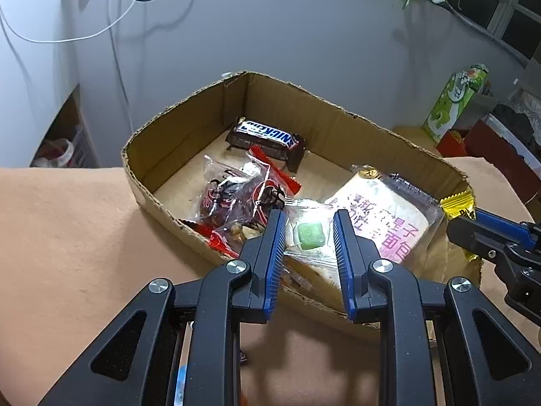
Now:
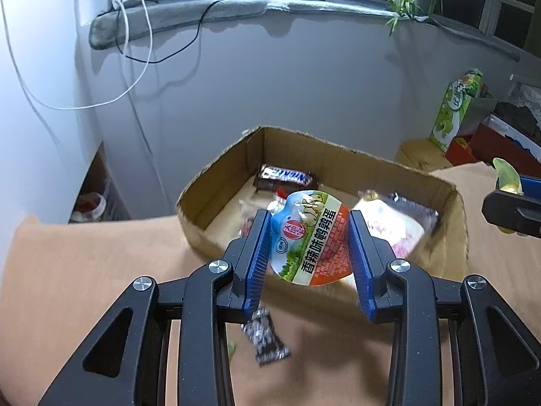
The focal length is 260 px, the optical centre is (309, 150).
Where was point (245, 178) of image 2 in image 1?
[217, 132]
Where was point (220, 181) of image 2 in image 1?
[186, 129]
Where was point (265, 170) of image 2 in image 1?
[242, 124]
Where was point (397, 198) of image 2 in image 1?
[399, 180]
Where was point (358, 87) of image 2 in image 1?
[358, 58]
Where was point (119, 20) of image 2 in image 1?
out of view
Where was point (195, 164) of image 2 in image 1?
hidden
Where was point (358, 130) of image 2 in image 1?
[351, 105]
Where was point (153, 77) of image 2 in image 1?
[141, 17]
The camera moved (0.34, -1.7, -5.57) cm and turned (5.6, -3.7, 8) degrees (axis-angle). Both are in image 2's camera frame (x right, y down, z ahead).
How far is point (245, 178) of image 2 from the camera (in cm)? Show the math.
Same point in image 1: (217, 132)
Lens distortion: small
With the camera's turn undone = (217, 132) rotated by (-5.6, 3.7, -8) degrees = (236, 169)
Disparity in x = 236 - 245 = -9 px, too small to triangulate
Estimated depth ≈ 31.7 cm
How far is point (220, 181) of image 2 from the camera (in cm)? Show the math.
Same point in image 1: (186, 129)
Lens distortion: too large to triangulate
Estimated depth ≈ 27.1 cm
